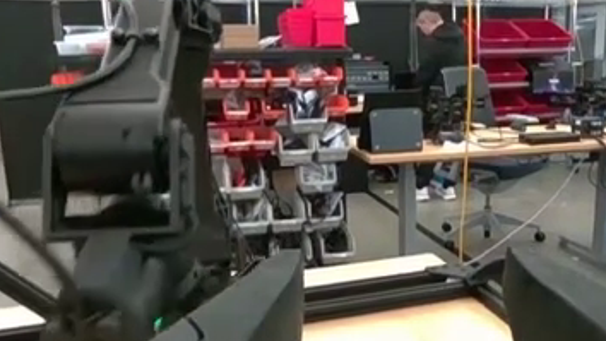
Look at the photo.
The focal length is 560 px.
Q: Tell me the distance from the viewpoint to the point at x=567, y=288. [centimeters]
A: roughly 8.1 centimeters
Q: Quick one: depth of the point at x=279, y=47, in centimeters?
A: roughly 227.2 centimeters
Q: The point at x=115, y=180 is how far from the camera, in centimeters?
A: roughly 32.6 centimeters
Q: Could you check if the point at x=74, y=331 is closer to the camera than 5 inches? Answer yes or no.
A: no
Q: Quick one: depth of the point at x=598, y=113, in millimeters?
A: roughly 2912 millimeters
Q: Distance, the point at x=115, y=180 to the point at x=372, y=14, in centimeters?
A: roughly 493.4 centimeters
